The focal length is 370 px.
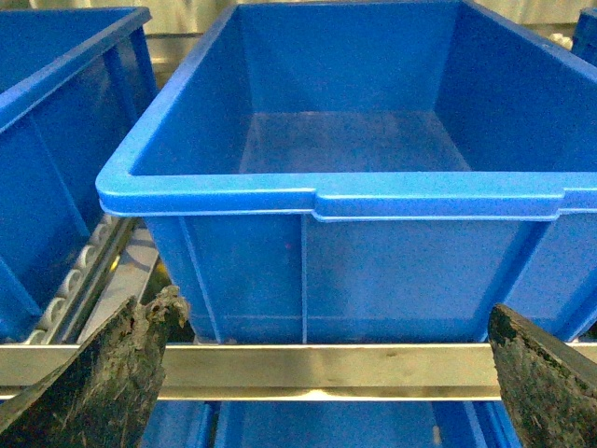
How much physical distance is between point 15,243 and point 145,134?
0.619ft

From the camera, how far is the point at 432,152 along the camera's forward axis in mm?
544

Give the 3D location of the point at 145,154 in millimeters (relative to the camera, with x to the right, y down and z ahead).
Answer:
(-91, -44, 220)

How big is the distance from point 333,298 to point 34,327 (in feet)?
0.920

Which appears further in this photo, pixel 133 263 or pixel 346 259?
pixel 133 263

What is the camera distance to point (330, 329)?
0.899ft

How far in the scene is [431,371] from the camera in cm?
28.1

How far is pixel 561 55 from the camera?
13.08 inches

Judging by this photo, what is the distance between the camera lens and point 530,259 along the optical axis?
0.677 ft

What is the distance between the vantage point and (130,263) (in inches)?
15.03

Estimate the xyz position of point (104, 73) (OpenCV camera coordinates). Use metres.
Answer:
(-0.242, -0.193, 0.458)

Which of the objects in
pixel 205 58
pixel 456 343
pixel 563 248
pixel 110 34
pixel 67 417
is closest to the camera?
pixel 67 417

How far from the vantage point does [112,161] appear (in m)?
0.208

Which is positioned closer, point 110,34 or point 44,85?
point 44,85

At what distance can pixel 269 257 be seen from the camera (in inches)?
8.65

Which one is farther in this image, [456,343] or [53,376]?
[456,343]

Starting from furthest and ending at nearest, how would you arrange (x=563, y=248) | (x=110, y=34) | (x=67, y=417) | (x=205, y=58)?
(x=110, y=34) > (x=205, y=58) > (x=563, y=248) > (x=67, y=417)

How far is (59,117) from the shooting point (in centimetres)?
36.5

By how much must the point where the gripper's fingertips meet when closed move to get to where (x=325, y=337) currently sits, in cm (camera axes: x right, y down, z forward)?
(1.2, 6.1, 18.3)

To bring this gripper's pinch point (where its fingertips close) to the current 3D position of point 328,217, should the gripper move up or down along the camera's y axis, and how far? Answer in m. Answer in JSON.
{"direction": "up", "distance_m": 0.027}

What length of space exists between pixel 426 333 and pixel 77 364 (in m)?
0.250

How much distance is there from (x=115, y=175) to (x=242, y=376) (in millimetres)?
182

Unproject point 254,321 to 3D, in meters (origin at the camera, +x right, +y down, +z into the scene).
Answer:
(-0.032, 0.069, 0.272)

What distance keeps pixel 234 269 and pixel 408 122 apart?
497 millimetres

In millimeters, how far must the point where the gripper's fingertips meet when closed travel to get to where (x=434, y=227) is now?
119

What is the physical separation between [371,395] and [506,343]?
0.740 feet

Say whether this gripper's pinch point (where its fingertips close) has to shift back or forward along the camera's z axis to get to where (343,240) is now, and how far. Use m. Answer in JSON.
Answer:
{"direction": "forward", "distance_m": 0.106}
